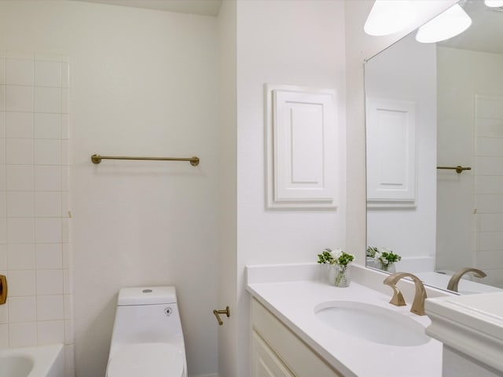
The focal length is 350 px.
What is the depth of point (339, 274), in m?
1.725
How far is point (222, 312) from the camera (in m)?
1.992
